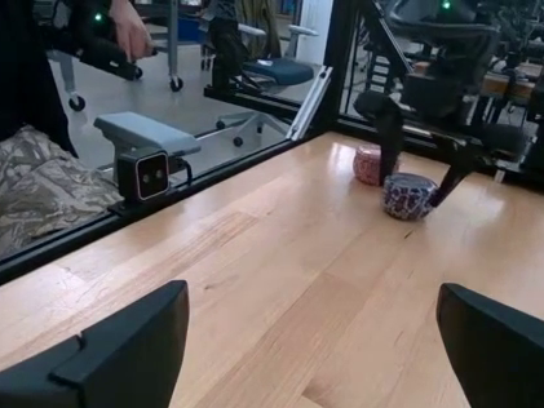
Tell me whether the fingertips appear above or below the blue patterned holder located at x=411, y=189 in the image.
In the image, the fingertips are below the blue patterned holder located at x=411, y=189.

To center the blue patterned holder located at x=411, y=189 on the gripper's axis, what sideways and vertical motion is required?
It's 137 millimetres right and 65 millimetres down.

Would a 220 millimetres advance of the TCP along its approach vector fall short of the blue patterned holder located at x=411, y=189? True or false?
true

